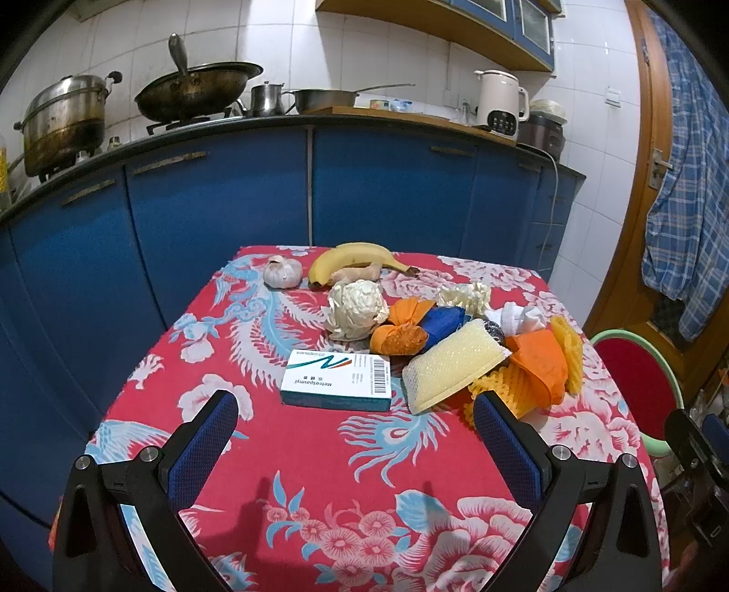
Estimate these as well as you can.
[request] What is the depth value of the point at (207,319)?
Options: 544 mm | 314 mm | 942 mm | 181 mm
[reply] 314 mm
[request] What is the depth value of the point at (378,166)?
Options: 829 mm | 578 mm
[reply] 578 mm
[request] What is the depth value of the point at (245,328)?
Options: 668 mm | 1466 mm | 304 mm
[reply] 304 mm
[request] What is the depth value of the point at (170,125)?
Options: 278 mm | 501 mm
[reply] 501 mm
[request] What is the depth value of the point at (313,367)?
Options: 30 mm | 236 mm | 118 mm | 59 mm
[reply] 236 mm
